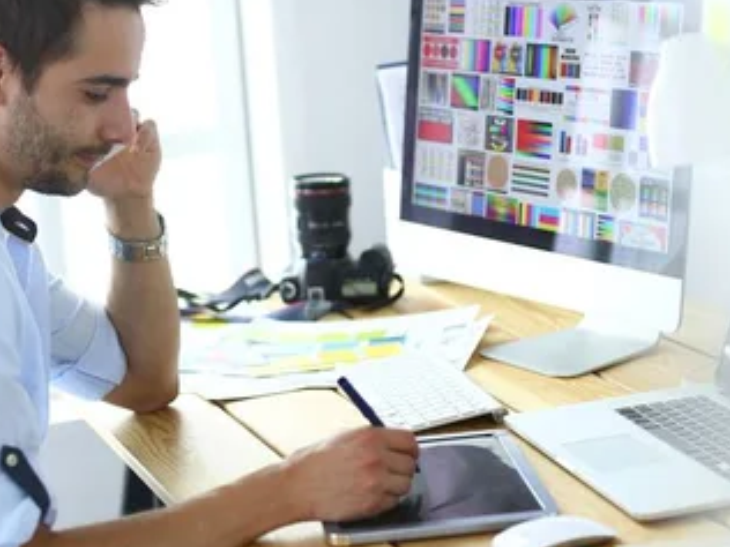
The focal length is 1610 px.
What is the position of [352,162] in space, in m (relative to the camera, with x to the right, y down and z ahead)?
(-0.02, -0.19, 2.71)

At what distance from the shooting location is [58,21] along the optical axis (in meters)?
1.50

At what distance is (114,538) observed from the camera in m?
1.34

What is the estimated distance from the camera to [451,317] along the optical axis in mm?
2069

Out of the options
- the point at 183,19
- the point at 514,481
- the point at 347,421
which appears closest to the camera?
the point at 514,481

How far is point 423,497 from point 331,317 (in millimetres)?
750

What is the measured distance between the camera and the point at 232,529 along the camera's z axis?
1377 mm

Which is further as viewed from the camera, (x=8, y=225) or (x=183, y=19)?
(x=183, y=19)

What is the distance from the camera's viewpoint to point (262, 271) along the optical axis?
2564 millimetres

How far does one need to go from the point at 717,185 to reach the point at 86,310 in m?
1.51

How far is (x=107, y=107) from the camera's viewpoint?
1572mm

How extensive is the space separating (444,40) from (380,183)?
2.46 ft

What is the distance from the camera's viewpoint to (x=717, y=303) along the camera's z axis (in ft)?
2.20

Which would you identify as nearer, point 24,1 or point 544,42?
point 24,1

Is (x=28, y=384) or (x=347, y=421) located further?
(x=347, y=421)

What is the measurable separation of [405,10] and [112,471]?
0.90 metres

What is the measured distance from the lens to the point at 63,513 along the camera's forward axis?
101 inches

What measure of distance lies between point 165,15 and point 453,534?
5.20 ft

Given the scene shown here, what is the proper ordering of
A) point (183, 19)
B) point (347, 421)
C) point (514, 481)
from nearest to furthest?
1. point (514, 481)
2. point (347, 421)
3. point (183, 19)

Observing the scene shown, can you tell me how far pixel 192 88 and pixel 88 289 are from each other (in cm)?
39

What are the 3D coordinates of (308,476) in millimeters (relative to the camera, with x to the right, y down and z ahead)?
(-49, 177, 1410)

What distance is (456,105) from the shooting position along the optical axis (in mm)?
2004

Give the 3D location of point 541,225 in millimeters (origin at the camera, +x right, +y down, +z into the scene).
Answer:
(209, -57, 1896)
